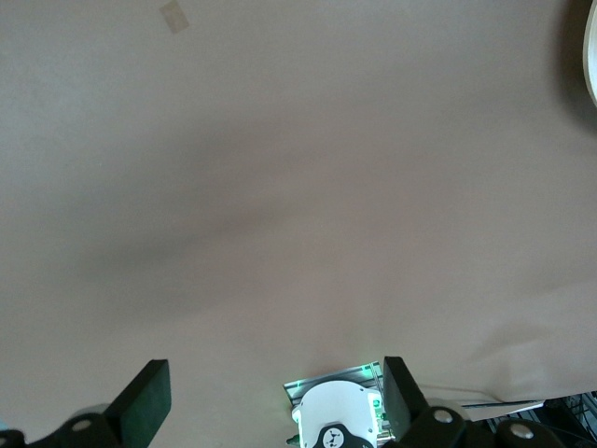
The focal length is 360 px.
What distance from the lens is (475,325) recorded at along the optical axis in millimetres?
658

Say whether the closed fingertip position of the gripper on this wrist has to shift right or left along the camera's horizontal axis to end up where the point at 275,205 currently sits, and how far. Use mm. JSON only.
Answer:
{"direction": "left", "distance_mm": 28}

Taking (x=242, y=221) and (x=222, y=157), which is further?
(x=242, y=221)

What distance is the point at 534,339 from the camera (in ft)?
2.228

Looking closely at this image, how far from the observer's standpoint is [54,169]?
1.644 feet

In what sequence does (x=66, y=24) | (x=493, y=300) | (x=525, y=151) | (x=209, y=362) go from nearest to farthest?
1. (x=66, y=24)
2. (x=525, y=151)
3. (x=493, y=300)
4. (x=209, y=362)

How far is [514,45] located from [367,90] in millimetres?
188

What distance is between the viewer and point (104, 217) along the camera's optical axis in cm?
53.6

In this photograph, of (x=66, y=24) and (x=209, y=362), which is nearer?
(x=66, y=24)

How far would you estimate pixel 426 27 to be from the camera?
43.4 centimetres

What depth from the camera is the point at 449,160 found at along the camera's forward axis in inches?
20.13

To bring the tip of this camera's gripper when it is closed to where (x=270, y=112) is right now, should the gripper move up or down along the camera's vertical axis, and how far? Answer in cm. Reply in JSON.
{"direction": "up", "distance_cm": 21.4}

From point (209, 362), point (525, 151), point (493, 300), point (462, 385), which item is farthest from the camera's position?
point (462, 385)

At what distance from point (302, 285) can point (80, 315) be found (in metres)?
0.389

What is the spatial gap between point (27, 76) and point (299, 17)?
345mm

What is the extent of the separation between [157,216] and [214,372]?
339 millimetres

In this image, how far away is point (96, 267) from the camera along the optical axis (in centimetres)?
57.7

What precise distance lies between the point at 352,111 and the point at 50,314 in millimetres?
600

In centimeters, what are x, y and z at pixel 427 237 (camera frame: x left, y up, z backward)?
(-19.9, -1.5, -56.9)

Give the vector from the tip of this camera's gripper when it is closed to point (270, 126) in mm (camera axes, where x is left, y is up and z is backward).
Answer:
(30, 198, -318)

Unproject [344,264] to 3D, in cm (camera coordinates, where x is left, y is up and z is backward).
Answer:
(-7.0, -5.9, -58.8)

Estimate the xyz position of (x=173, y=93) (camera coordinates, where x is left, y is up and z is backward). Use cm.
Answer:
(16.3, 17.2, -45.9)

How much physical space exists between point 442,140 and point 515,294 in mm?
324

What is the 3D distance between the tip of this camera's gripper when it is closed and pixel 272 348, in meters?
0.533

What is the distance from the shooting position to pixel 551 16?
43.3 centimetres

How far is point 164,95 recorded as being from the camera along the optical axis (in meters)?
0.460

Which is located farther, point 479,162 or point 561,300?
point 561,300
